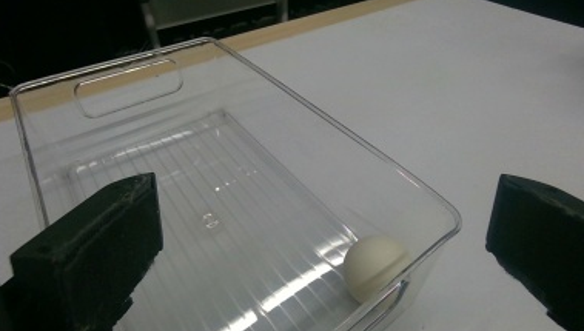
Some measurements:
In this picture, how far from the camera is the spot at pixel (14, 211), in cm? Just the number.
24.5
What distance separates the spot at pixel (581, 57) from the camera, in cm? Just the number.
44.6
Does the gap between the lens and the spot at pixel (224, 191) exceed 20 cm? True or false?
True
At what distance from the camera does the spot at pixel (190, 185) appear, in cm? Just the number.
26.6
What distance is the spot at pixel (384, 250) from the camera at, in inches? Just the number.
7.1
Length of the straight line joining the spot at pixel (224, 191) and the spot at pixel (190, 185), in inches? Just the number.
1.1
